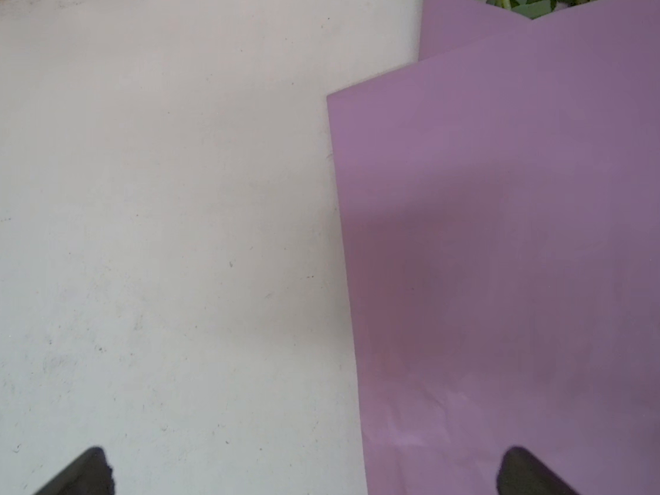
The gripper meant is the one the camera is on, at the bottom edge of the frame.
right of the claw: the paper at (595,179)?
Yes

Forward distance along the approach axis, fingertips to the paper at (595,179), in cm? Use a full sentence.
The approach depth from the fingertips to the paper at (595,179) is about 13.5 cm.

